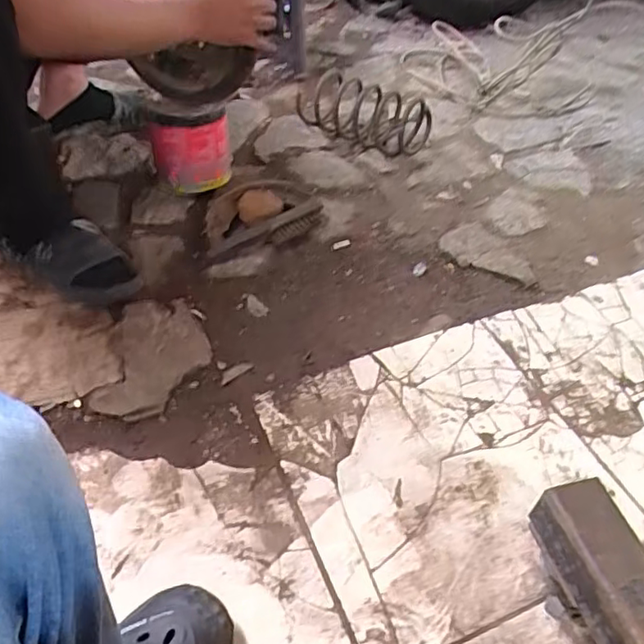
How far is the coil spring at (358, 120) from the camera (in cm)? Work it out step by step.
Endpoints: (297, 92), (429, 136)
Actual span ≈ 32.3 cm
Span in pixels = √((429 − 297)² + (136 − 92)²) = 139 px
Focal length ≈ 590 px
Depth = focal length × actual span / span in pixels = 590 × 32.3 / 139 = 137.1 cm
